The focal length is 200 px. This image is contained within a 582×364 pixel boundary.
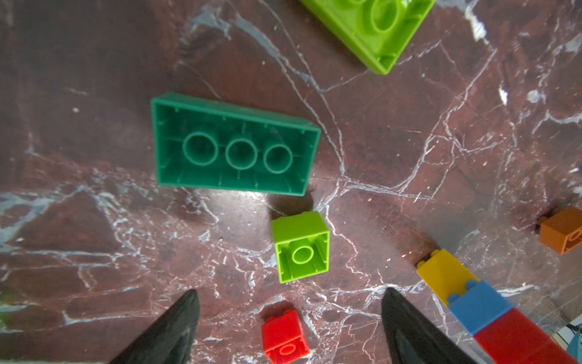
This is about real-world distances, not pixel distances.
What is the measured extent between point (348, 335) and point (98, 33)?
0.293 m

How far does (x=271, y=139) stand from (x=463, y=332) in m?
0.416

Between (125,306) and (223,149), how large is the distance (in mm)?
130

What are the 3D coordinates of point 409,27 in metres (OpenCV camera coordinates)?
(0.052, -0.063, 0.089)

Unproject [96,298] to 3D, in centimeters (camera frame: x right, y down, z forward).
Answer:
(-12.2, 6.8, 12.7)

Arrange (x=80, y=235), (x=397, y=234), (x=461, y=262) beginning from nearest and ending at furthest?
(x=80, y=235) → (x=397, y=234) → (x=461, y=262)

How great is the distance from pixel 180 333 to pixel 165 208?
0.059m

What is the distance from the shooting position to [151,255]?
0.123m

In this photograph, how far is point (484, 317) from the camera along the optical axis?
134mm

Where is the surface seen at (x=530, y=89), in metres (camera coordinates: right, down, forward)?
(0.160, -0.058, 0.136)

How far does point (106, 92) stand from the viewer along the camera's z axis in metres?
0.085

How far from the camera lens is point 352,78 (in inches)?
4.14

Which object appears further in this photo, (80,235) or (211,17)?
(80,235)

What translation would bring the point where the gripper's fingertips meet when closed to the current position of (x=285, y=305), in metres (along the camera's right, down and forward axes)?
(-0.004, 0.050, 0.080)

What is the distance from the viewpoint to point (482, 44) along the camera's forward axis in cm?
11.4

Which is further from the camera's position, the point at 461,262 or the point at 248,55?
the point at 461,262

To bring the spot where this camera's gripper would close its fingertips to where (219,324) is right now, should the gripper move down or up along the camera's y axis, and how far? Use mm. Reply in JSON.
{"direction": "down", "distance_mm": 59}

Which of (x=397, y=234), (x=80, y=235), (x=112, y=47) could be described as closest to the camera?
(x=112, y=47)

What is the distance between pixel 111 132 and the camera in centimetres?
9.1

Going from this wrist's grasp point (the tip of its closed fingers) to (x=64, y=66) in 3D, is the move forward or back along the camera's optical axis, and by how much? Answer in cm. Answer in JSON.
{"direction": "back", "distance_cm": 1.7}

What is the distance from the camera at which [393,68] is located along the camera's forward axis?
0.108m

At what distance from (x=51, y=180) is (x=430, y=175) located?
21.9 centimetres

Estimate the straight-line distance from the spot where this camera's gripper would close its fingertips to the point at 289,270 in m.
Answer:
0.034

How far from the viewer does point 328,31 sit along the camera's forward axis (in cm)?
9.3

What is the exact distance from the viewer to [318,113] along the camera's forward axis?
0.109 meters

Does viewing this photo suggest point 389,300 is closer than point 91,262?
Yes
